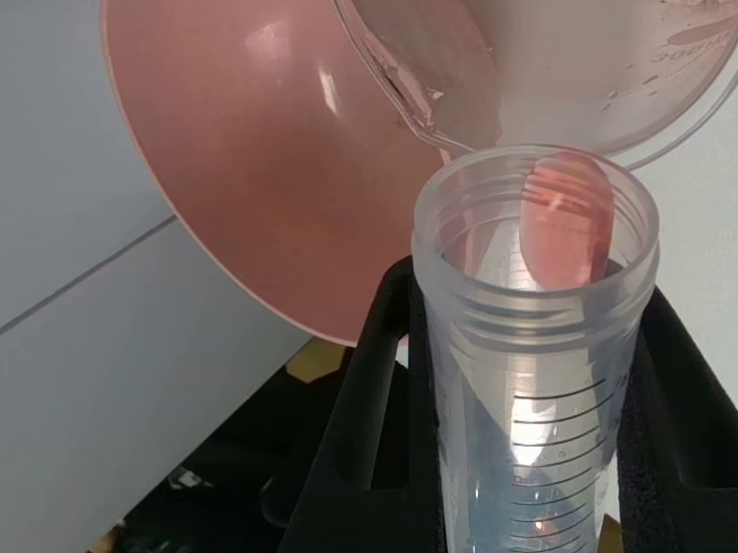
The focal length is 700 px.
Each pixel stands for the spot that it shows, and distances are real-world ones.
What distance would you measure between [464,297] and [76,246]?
354 millimetres

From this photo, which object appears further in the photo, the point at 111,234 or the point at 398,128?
the point at 111,234

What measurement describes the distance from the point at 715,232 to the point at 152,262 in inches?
14.18

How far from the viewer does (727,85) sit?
9.5cm

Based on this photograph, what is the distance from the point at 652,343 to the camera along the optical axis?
0.317 ft

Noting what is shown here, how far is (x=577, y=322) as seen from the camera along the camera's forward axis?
9.1 centimetres

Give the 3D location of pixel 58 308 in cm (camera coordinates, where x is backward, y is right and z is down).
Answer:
(-42.4, -17.6, 1.9)

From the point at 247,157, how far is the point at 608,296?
0.228 m

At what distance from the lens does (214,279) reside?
0.562m

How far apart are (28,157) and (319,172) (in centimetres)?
14.0

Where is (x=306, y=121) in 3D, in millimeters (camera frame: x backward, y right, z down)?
(-297, -25, -64)

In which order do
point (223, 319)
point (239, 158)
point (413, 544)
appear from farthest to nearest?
1. point (223, 319)
2. point (239, 158)
3. point (413, 544)

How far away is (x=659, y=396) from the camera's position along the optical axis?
8.8 cm

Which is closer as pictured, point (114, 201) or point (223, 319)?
point (114, 201)

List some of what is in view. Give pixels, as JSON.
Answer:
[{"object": "beaker", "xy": [703, 59]}]

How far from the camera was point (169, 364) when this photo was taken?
58.7cm

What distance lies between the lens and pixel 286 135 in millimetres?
300

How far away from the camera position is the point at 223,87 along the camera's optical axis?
28.3 cm
